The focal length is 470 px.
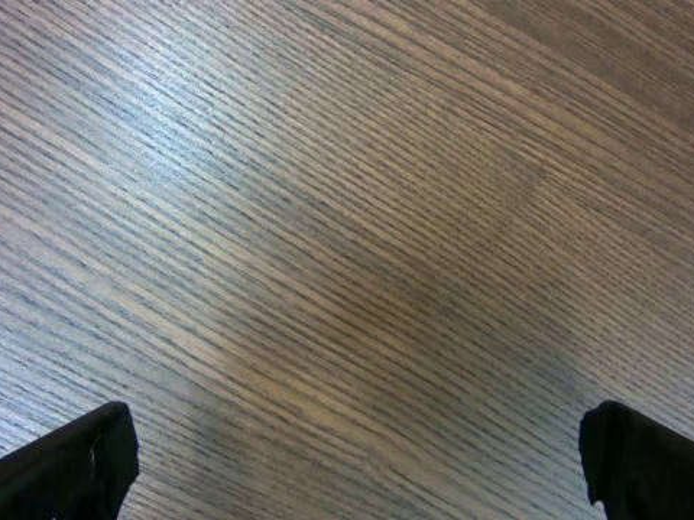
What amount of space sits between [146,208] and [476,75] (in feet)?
0.330

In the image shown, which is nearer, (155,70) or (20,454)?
(20,454)

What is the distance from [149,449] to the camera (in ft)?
0.431

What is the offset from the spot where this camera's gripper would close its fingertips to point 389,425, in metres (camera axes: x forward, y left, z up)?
(0.040, -0.009, -0.014)

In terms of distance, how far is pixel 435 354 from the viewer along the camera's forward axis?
13.5cm

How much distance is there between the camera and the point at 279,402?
0.133m

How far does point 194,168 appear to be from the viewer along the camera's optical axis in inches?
5.16

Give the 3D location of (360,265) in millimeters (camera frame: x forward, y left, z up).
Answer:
(134, -4, -1)

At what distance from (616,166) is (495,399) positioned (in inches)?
3.11

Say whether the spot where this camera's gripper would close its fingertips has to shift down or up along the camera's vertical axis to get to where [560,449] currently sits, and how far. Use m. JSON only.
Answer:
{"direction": "down", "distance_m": 0.023}

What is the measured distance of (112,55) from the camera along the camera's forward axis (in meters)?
0.129

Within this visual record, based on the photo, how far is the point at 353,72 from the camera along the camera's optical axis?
0.436 feet

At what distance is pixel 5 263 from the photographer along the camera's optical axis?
129 mm

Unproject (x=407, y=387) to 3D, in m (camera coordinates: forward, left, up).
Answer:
(0.135, -0.018, -0.037)

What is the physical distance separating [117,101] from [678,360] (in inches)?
7.14

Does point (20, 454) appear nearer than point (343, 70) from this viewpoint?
Yes

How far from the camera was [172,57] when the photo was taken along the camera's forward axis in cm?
13.0

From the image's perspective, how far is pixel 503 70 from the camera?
13.5cm

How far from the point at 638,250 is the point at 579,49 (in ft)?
0.207

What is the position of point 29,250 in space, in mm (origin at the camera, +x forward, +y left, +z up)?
(129, 85, 2)

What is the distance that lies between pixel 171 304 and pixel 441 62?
103 millimetres

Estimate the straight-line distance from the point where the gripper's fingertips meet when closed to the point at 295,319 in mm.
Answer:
45

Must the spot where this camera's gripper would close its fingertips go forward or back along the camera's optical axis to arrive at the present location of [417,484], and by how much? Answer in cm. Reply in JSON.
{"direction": "forward", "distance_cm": 4.1}

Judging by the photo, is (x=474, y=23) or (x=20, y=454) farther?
(x=474, y=23)

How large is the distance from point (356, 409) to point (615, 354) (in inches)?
3.16
